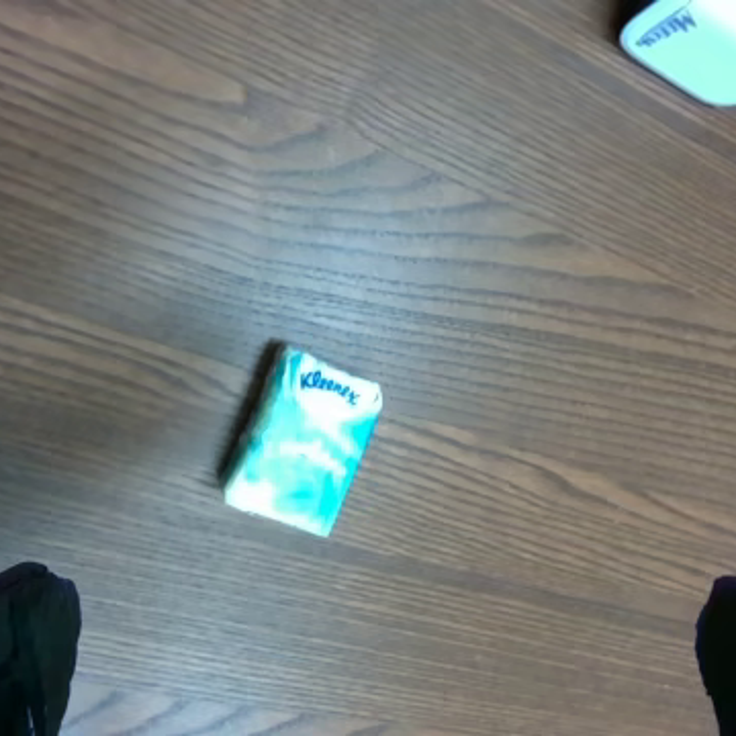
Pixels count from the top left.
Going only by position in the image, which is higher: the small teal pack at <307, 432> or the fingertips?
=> The small teal pack at <307, 432>
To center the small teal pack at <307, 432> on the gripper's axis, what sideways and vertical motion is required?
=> Left 0.032 m, then down 0.084 m
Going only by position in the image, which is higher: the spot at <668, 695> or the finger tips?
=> The finger tips
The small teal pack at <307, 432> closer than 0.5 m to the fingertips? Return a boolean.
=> True
